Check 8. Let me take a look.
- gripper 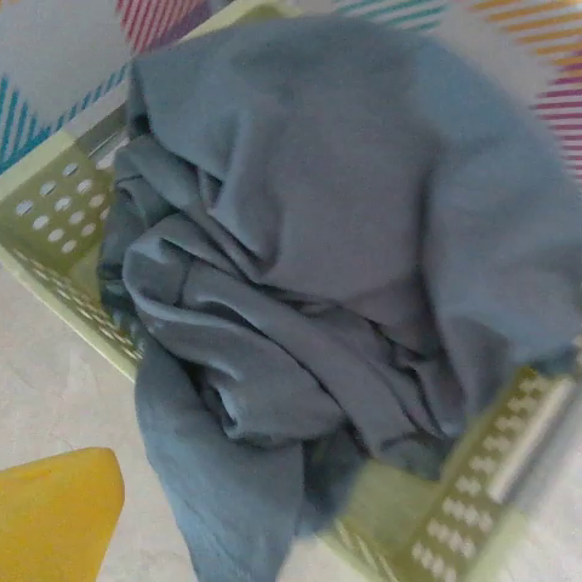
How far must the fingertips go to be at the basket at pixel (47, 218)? 239 mm from the fingertips.
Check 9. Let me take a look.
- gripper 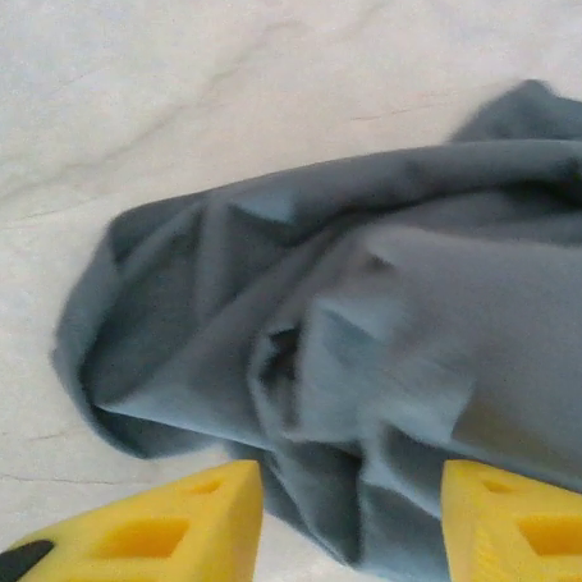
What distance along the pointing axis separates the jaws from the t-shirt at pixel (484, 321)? The t-shirt at pixel (484, 321): 26 mm.
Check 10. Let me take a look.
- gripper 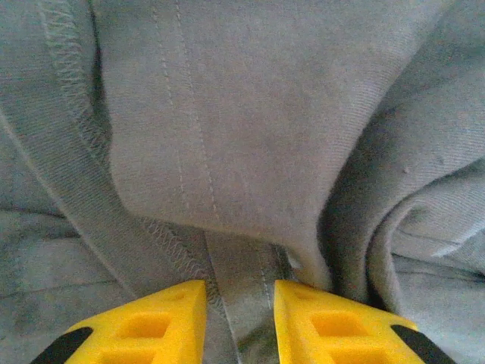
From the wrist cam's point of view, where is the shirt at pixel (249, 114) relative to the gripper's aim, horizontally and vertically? Translate 2 mm to the right and 56 mm up.
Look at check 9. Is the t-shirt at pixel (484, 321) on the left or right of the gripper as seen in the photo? Going by the photo, right.
